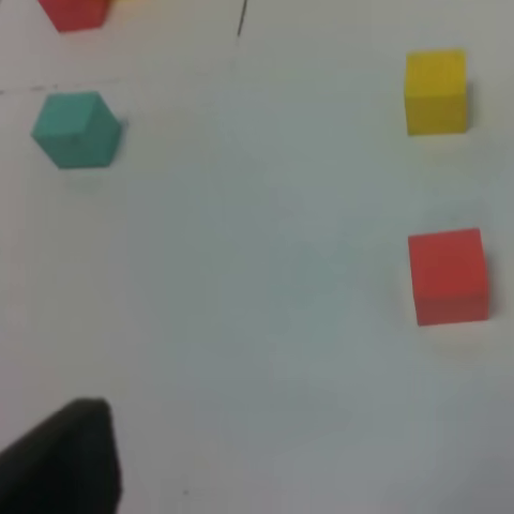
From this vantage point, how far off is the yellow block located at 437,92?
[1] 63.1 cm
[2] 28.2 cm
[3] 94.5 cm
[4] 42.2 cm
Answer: [4] 42.2 cm
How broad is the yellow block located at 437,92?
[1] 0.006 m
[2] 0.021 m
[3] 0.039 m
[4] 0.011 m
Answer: [3] 0.039 m
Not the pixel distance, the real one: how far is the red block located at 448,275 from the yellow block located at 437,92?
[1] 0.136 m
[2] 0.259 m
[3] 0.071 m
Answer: [1] 0.136 m
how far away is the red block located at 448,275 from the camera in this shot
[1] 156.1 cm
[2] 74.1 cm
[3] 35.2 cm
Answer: [3] 35.2 cm
